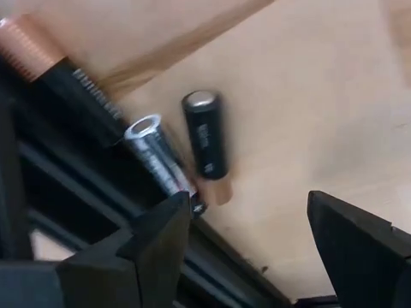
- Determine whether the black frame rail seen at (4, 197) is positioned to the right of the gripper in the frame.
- no
